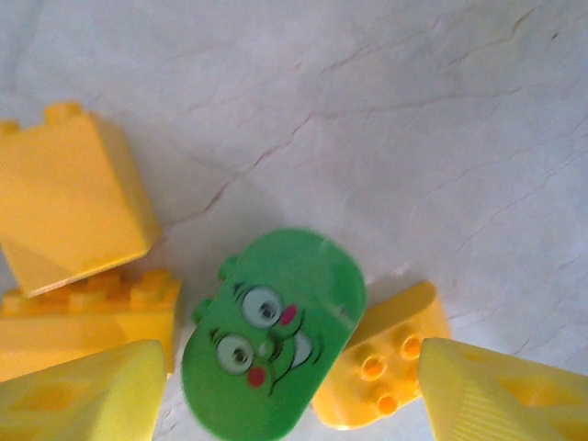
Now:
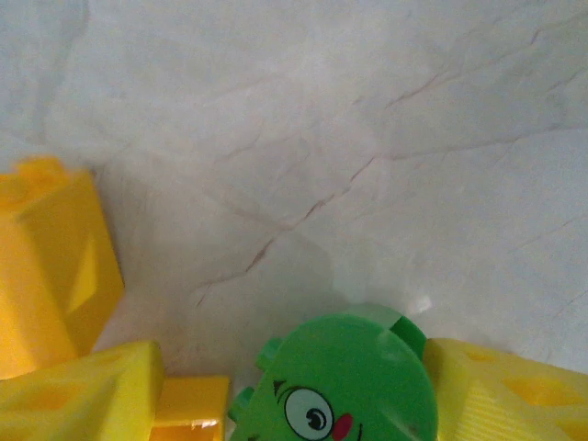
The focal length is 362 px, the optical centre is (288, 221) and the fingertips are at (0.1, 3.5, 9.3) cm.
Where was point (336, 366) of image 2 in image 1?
[286, 267]
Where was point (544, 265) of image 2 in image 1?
[449, 207]
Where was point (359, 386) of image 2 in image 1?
[304, 281]
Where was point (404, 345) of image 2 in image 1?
[340, 249]
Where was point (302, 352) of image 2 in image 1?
[258, 259]
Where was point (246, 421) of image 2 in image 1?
[207, 319]
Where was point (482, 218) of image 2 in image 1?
[400, 168]
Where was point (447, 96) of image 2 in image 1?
[369, 66]
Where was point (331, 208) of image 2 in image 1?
[276, 157]
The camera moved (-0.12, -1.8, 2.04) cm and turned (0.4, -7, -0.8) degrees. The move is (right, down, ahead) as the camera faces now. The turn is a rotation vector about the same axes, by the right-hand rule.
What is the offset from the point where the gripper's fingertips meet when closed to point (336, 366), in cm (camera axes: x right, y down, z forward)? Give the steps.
In image 1: (286, 267)
Lens distortion: small
Without the rotation = (286, 267) rotated by (-0.4, 7, 0.8) degrees = (330, 270)
Disparity in y = 270 - 366 = -96 px
Pixels from centre = 270 - 221 = 49 px
Depth = (focal length × move down - pixels from centre × move ahead) / disparity = (362 × (-1.8) - 49 × 2.04) / (-96) = (-651.6 - 99.96) / (-96) = -751.56 / (-96) = 7.8 cm
Right of the camera = (x - centre x) × depth / focal length = (336 - 288) × 7.8 / 362 = 1.0 cm
Down from the camera = (y - centre y) × depth / focal length = (366 - 221) × 7.8 / 362 = 3.1 cm
Offset = (right, down, depth) - fingertips = (1.0, 3.1, 7.8) - (0.1, 3.5, 9.3) = (0.9, -0.4, -1.5) cm
If I closed now, would that point be between the fingertips? yes
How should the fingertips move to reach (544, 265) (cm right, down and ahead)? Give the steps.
In image 1: (449, 207)
Lens distortion: small
Without the rotation = (449, 207) rotated by (-0.4, 7, 0.8) degrees = (505, 211)
Disparity in y = 211 - 265 = -54 px
Pixels from centre = 211 - 221 = -10 px
Depth = (focal length × move down - pixels from centre × move ahead) / disparity = (362 × (-1.8) - (-10) × 2.04) / (-54) = (-651.6 - (-20.4)) / (-54) = -631.2 / (-54) = 11.7 cm
Right of the camera = (x - centre x) × depth / focal length = (544 - 288) × 11.7 / 362 = 8.3 cm
Down from the camera = (y - centre y) × depth / focal length = (265 - 221) × 11.7 / 362 = 1.4 cm
Offset = (right, down, depth) - fingertips = (8.3, 1.4, 11.7) - (0.1, 3.5, 9.3) = (8.2, -2.1, 2.4) cm
If I closed now, would that point be between the fingertips? no
